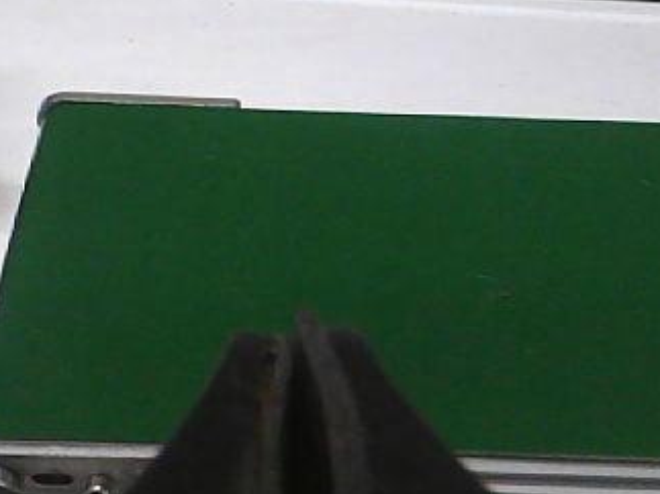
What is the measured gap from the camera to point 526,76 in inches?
20.93

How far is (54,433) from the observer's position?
30.2cm

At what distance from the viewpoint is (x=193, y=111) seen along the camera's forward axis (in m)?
0.395

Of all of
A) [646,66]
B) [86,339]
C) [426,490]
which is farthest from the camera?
[646,66]

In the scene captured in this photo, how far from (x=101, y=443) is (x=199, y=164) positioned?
0.120 m

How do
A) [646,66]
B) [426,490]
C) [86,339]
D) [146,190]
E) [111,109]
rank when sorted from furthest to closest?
[646,66] > [111,109] > [146,190] > [86,339] > [426,490]

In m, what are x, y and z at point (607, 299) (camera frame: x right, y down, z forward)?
(0.095, 0.017, 0.350)

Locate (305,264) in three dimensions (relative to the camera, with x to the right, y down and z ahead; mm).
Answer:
(-9, 6, 351)

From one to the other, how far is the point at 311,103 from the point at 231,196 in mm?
150

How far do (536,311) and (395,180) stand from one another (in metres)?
0.074

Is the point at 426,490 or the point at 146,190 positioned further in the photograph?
the point at 146,190

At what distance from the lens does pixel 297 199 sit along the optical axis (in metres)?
0.371

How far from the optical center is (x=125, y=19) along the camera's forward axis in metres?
0.540

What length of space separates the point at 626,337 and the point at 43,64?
325 millimetres

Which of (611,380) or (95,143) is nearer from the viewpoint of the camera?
(611,380)

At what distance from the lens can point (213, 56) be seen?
524mm

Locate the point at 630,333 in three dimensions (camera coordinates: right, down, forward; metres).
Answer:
(0.099, 0.028, 0.342)

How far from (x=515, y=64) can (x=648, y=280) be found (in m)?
0.211

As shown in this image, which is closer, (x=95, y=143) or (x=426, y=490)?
(x=426, y=490)

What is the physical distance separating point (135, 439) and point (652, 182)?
0.709ft

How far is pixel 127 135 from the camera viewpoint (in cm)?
38.5

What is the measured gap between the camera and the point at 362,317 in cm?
33.9

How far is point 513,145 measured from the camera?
0.396 m
